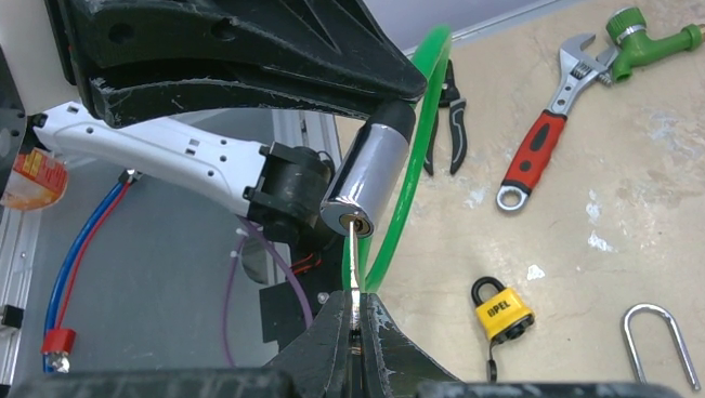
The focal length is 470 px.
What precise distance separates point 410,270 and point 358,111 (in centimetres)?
35.0

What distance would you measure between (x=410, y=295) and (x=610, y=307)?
7.71 inches

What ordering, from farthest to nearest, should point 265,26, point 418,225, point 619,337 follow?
point 418,225, point 619,337, point 265,26

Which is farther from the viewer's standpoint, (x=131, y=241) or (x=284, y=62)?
(x=131, y=241)

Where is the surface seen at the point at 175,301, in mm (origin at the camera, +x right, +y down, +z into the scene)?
(-225, 131, 597)

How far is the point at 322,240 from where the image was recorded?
539 millimetres

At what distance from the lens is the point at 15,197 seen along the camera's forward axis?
71.6 cm

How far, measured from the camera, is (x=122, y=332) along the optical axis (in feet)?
1.971

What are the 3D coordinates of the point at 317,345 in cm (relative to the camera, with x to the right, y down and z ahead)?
(-0.7, 3.0, 9.4)

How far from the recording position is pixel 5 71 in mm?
156

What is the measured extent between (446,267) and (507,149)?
0.160m

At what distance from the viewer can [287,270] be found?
1.813 ft

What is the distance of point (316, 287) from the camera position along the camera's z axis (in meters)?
0.540

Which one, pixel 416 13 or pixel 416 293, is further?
pixel 416 13

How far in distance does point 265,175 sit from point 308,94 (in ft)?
0.892

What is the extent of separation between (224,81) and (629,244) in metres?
0.433

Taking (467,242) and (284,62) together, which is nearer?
(284,62)

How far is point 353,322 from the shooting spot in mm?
111

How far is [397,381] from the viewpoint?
0.075m

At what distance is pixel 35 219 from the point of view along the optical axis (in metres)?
0.754

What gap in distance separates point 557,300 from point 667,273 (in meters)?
0.104

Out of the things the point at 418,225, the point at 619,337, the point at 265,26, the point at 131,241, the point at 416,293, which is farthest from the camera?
the point at 131,241

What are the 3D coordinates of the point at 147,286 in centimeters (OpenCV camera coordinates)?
(-27.1, 11.6, 62.3)
